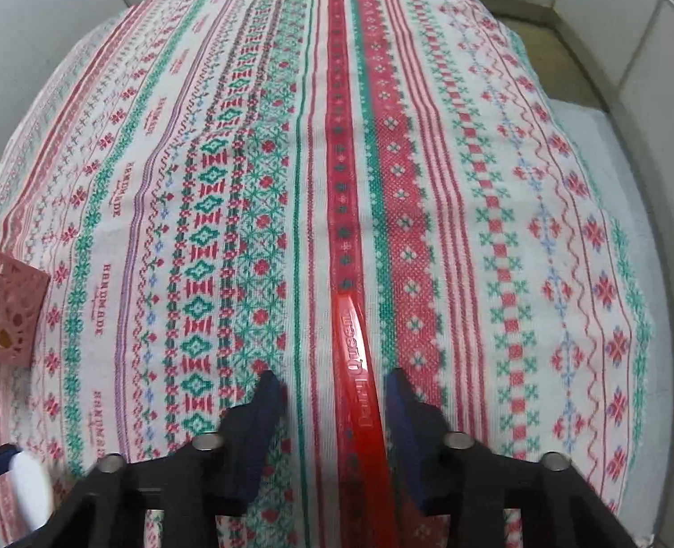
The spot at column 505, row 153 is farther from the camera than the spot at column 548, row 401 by 4 cm.
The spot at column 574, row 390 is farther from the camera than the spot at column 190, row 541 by 7 cm.
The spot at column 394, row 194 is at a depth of 15 cm.
